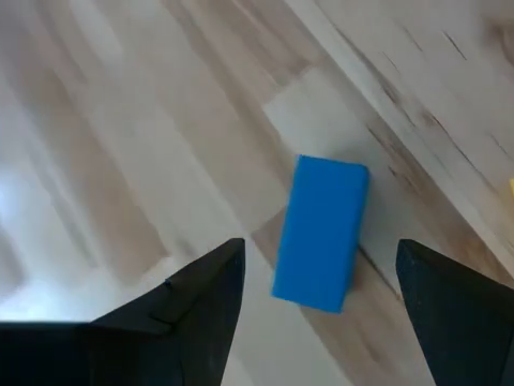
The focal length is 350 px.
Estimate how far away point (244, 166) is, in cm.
18.0
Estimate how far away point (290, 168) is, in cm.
17.4
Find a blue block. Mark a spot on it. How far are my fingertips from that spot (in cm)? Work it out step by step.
Where the fingertips would meet: pixel (328, 257), depth ≈ 11.0 cm
Blue block: pixel (319, 232), depth ≈ 13.9 cm
Forward = object depth - fingertip depth = 13.9 - 11.0 = 2.9 cm
Right of the fingertips ≈ -0.1 cm
Down from the fingertips ≈ -0.5 cm
Distance = sqrt(forward^2 + right^2 + down^2) = sqrt(2.9^2 + (-0.1)^2 + (-0.5)^2) = 2.9 cm
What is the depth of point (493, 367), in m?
0.066
